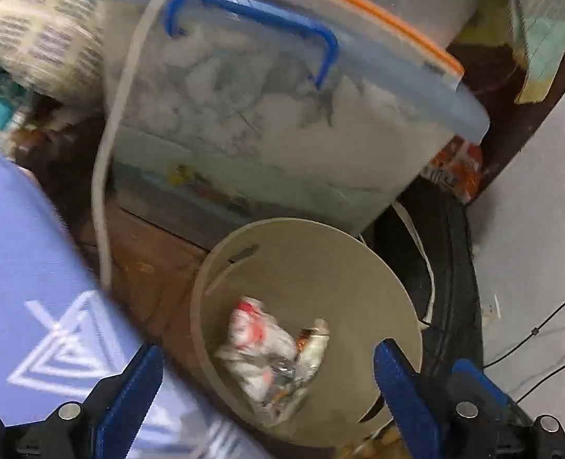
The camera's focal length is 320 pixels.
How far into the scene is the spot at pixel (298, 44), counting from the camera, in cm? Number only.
23
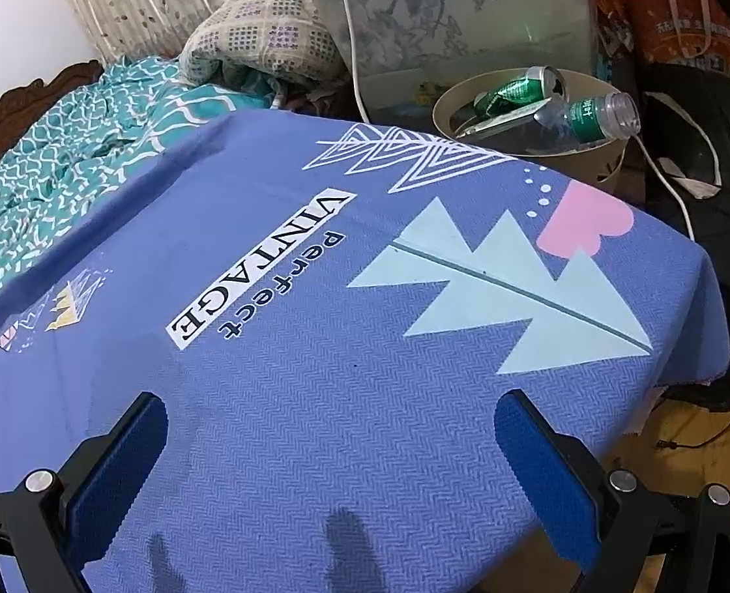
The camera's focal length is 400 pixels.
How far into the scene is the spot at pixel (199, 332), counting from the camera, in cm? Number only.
25
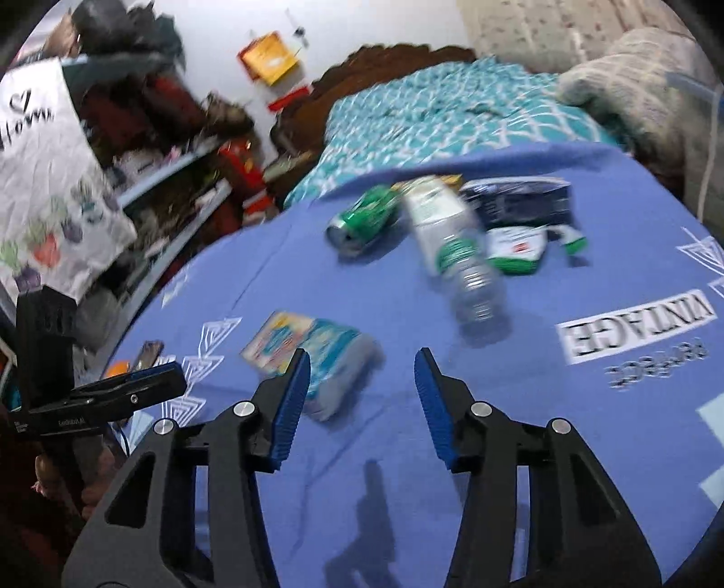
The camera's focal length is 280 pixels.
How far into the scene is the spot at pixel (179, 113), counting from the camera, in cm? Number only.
121
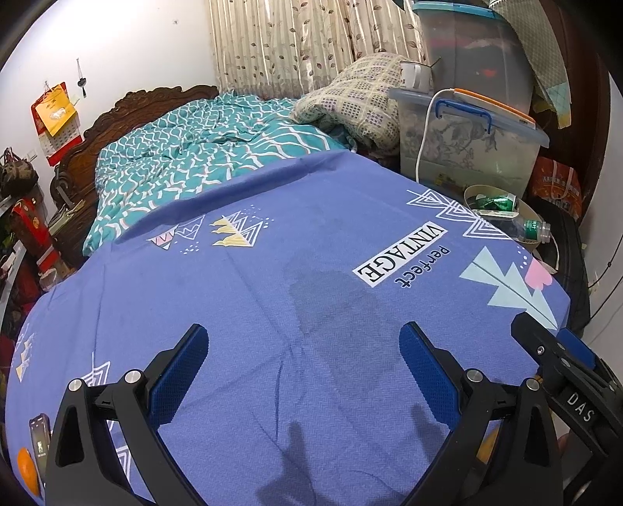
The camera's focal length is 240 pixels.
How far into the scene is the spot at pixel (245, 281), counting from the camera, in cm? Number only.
30
